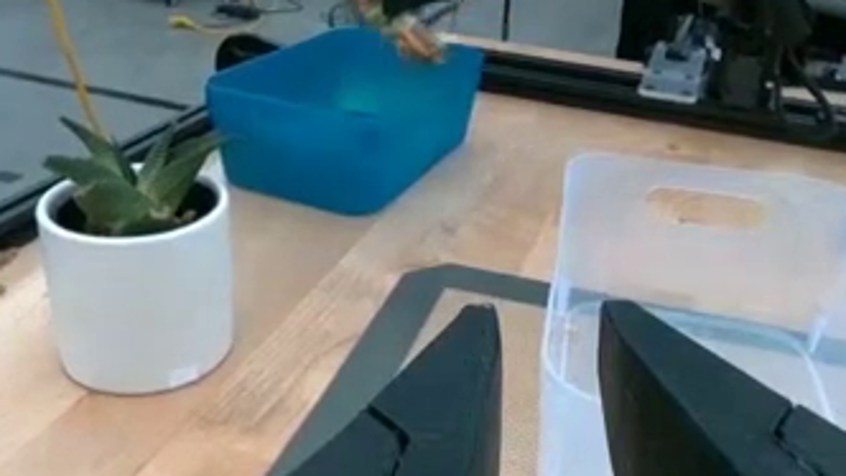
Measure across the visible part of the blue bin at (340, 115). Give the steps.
Physical span ≈ 18.2 cm
Edges: (211, 97), (462, 139)
Span in pixels = √((462 - 211)² + (139 - 97)²) = 254 px
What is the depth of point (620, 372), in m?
0.092
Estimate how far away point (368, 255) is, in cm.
47.1
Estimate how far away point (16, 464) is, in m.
0.308
